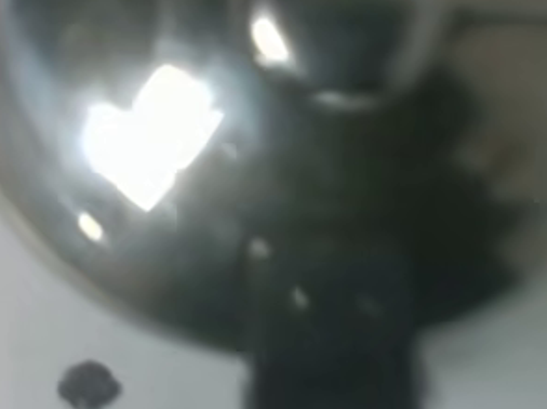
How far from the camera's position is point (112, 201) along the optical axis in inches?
8.22

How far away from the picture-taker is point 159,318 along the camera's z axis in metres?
0.214

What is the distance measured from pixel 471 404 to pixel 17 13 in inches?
4.37

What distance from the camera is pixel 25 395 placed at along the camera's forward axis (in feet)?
0.713

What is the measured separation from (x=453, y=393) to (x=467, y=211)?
0.036 meters

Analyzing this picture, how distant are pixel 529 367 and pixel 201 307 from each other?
64mm

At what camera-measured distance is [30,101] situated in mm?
207

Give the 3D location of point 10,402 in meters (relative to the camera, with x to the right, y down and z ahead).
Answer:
(-0.049, 0.037, 0.217)

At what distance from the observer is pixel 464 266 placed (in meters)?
0.214

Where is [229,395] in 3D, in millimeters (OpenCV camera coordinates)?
(-8, 37, 217)

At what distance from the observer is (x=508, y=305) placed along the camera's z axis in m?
0.215

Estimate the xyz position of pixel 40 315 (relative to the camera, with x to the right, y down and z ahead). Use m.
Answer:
(-0.043, 0.021, 0.215)

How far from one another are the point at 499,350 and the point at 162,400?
65 mm

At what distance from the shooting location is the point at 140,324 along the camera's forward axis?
0.215 metres

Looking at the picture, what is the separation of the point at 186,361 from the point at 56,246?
0.106 ft

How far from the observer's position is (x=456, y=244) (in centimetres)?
21.3

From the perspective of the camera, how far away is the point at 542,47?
20.8 cm
